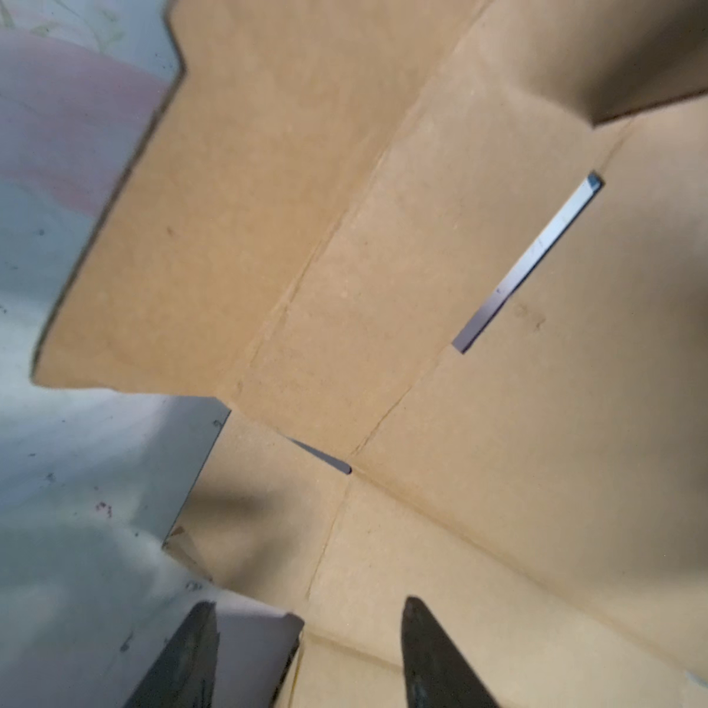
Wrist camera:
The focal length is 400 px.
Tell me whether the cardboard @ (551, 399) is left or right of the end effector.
Right
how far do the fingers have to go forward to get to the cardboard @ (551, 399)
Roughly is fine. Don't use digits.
Fifty-two millimetres
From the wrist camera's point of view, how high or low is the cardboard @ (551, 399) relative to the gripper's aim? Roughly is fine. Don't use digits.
Twenty-three millimetres up
